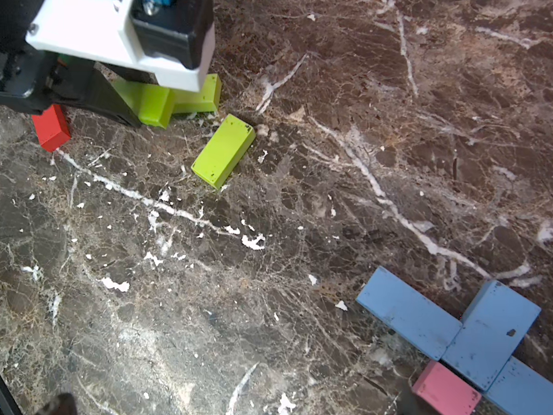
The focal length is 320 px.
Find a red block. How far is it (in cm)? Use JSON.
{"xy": [52, 128], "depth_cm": 35.2}
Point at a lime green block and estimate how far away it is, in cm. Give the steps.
Location: (233, 137)
Opposite edges: (203, 180), (243, 122)
Size in the image = √((243 − 203)² + (180 − 122)²) = 70 px
True size ≈ 6.1 cm
Depth = focal length × true size ÷ size in the image = 320 × 6.1 ÷ 70 = 27.9 cm
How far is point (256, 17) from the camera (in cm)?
33.2
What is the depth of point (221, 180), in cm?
28.5
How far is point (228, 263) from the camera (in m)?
0.273
